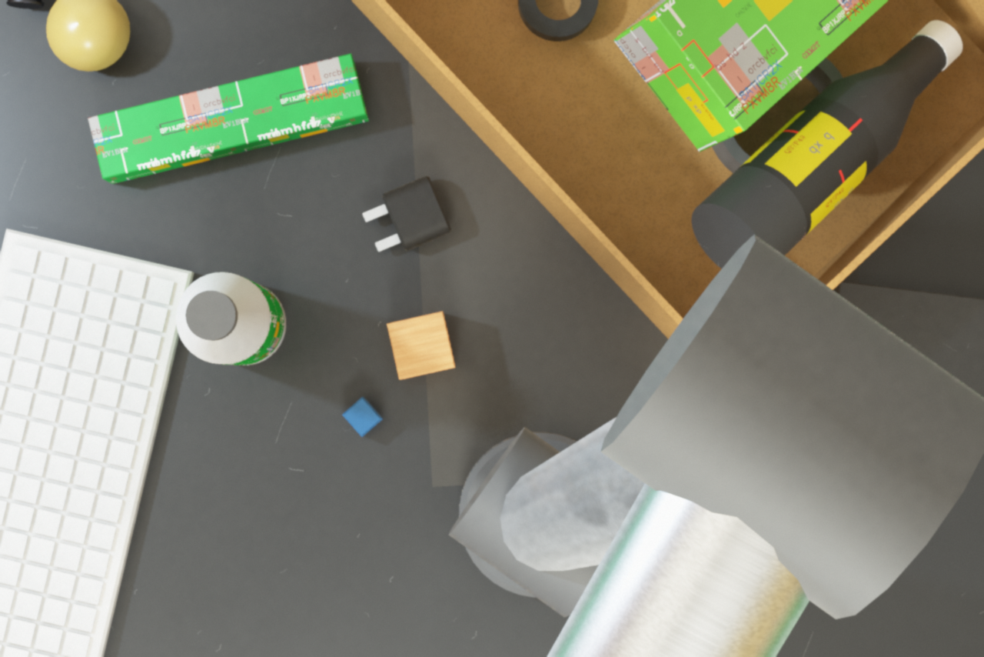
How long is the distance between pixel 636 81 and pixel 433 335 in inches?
8.99

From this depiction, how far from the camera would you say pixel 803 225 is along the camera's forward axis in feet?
3.934

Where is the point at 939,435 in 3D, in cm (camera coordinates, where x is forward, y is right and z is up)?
(57.5, 13.4, -3.2)

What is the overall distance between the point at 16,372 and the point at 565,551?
481mm

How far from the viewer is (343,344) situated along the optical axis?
1.330m

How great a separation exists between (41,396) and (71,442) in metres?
0.037

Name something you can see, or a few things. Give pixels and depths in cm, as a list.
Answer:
- box (228, 119): 129.7 cm
- cube (420, 345): 129.2 cm

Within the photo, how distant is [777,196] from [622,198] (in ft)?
0.554

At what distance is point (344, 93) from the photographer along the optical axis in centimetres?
129.9

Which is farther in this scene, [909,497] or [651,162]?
[651,162]

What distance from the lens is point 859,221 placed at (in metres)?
1.333

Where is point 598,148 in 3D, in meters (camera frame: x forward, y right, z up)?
(1.332, 0.074, 0.124)

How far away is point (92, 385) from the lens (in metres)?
1.312

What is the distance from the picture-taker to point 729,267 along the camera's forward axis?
0.615 metres

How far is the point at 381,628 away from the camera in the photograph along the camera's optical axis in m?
1.325

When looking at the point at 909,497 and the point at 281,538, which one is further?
the point at 281,538

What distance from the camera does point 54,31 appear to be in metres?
1.284
